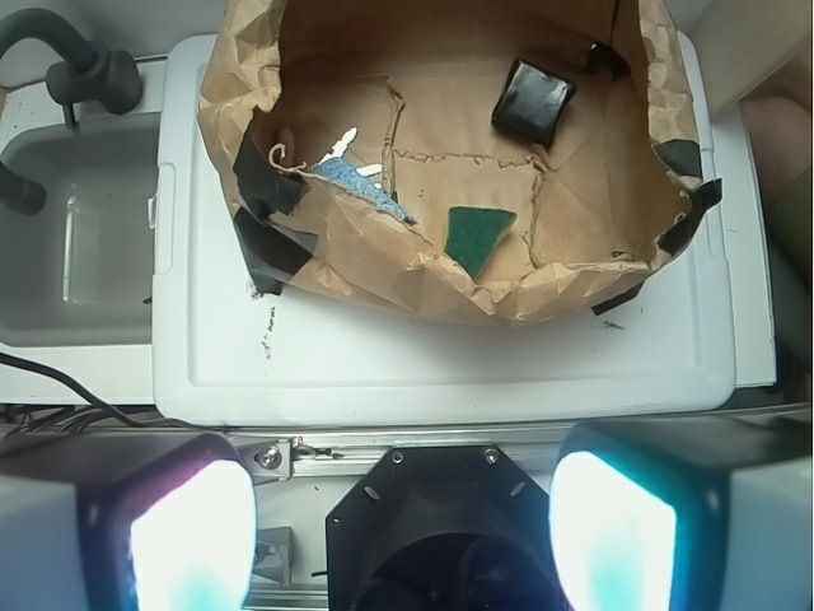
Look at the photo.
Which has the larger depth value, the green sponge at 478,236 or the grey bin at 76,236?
the grey bin
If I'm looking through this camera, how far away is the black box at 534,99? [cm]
27.5 centimetres
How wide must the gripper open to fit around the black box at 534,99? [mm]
42 millimetres
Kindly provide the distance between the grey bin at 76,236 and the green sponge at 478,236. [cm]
31.3 centimetres
